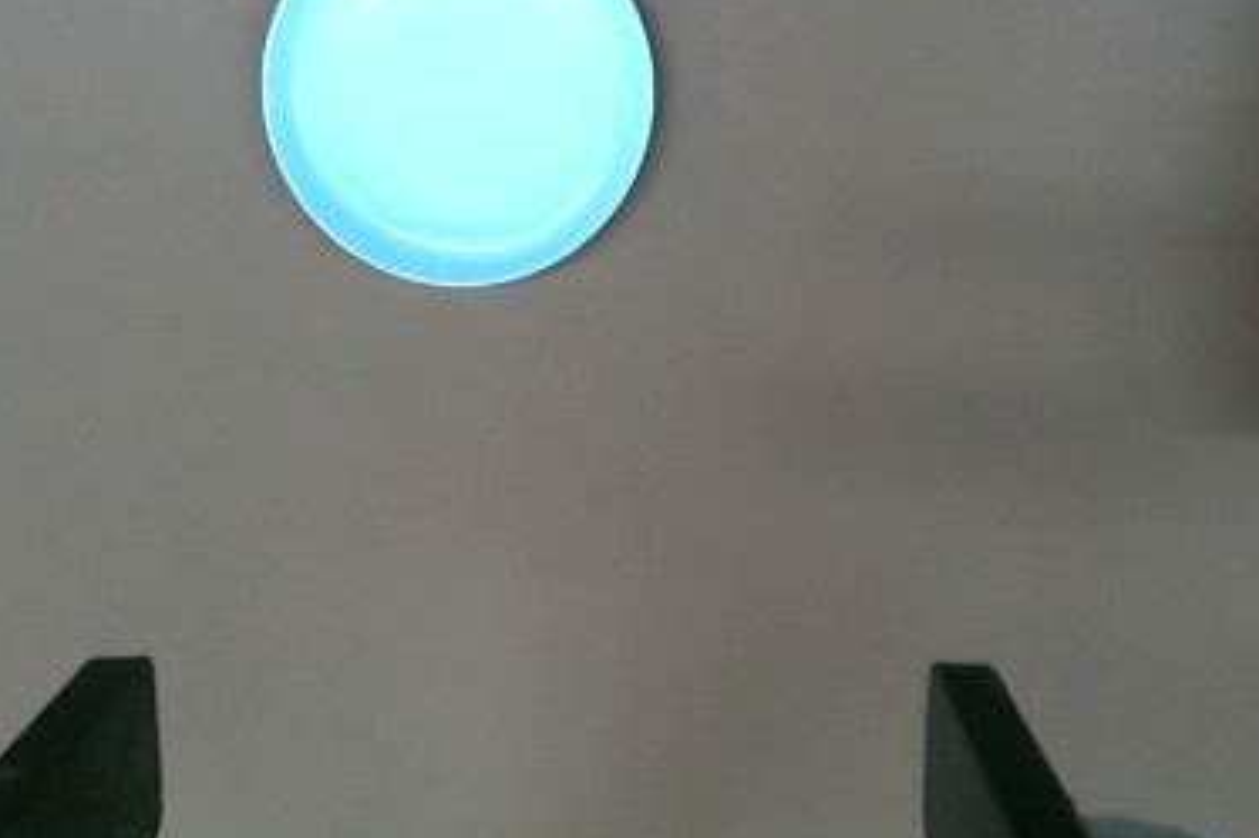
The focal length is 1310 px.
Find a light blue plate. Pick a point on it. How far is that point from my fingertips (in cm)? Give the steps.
Where the fingertips would meet: at (541, 736), depth ≈ 16.4 cm
Light blue plate: at (459, 92), depth ≈ 62.1 cm
Ahead = object depth - fingertip depth = 62.1 - 16.4 = 45.7 cm
Right of the fingertips ≈ -6.7 cm
Down from the fingertips ≈ -13.4 cm
Straight-line distance = √(ahead² + right² + down²) = √(45.7² + (-6.7)² + (-13.4)²) = 48.1 cm
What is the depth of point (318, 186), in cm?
62.7
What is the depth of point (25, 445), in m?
0.669
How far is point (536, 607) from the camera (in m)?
0.670
